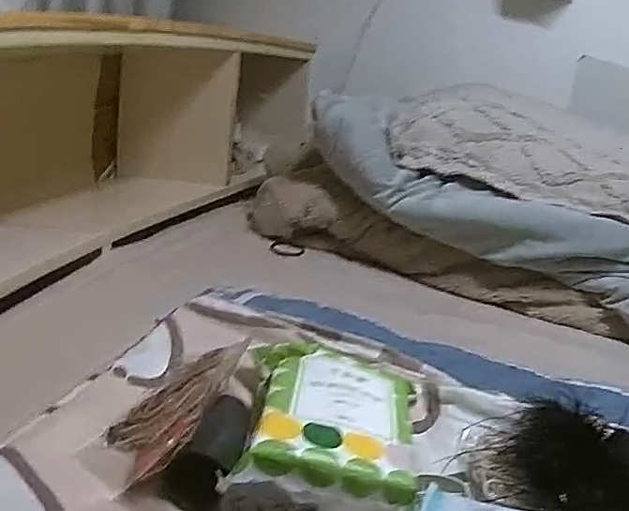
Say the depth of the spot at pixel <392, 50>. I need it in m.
1.199 m

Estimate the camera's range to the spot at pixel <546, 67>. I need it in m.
1.099 m

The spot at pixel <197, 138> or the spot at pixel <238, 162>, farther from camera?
the spot at pixel <238, 162>

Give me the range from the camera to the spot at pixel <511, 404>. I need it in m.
0.449 m

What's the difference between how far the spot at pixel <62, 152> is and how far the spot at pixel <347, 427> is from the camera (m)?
0.589 m

